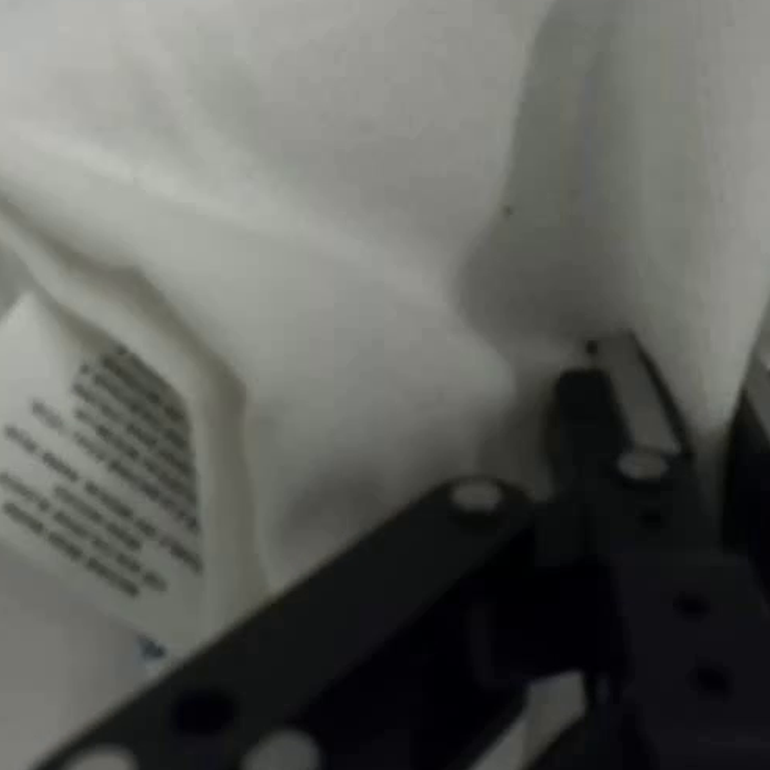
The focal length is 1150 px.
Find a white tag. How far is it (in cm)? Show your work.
Pixel: (52, 444)
Opposite edges: (36, 560), (159, 373)
Size in the image = √((159 - 36)² + (560 - 373)²) = 224 px
Real size ≈ 3.3 cm
Depth = focal length × real size / size in the image = 1150 × 3.3 / 224 = 16.9 cm
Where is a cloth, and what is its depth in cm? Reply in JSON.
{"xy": [581, 72], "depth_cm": 15.6}
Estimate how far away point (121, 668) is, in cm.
18.3
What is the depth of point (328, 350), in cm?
15.5
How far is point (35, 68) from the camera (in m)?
0.149
